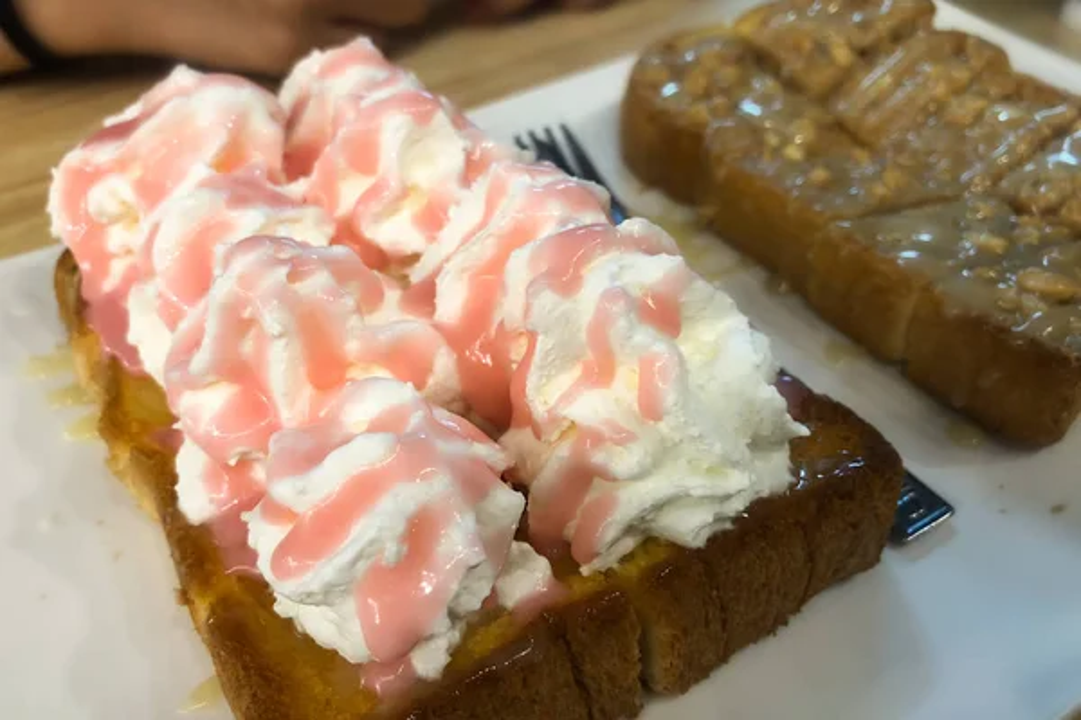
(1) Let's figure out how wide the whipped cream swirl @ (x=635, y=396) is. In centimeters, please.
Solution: 5.2 centimeters wide.
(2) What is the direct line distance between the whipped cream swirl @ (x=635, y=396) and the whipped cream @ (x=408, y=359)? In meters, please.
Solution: roughly 0.047 meters
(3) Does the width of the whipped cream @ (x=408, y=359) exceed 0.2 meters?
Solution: No
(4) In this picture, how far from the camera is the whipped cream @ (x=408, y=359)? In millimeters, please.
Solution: The depth is 299 millimeters.
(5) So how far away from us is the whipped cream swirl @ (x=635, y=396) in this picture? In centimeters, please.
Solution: Roughly 28.2 centimeters.
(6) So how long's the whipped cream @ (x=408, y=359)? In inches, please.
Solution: Somewhere around 5.7 inches.
